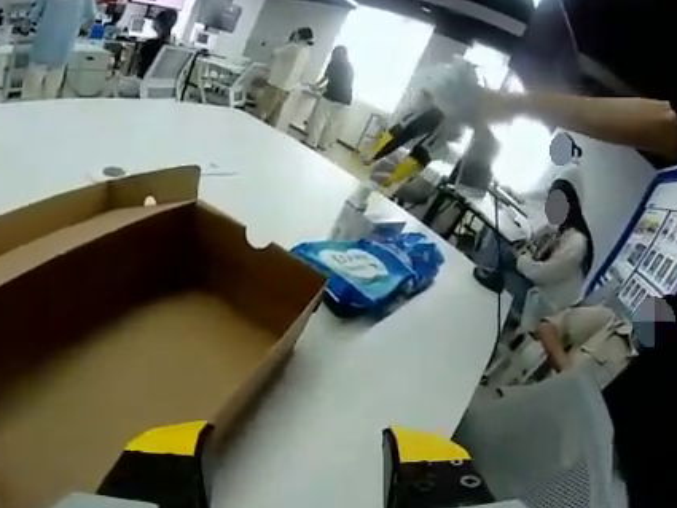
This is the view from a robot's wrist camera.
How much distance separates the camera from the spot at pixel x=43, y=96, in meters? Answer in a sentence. The depth of the spot at pixel x=43, y=96 is 1.53 meters.
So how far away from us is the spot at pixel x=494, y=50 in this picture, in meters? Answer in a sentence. Relative to the camera, the spot at pixel x=494, y=50 sits at a depth of 3.55 meters.
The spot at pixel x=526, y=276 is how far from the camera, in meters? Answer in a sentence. From the viewpoint of this photo, the spot at pixel x=526, y=276 is 1.57 meters away.
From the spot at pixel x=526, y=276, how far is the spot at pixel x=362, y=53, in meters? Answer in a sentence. The 3D distance between the spot at pixel x=526, y=276 and the spot at pixel x=362, y=53 comes to 4.15 meters.
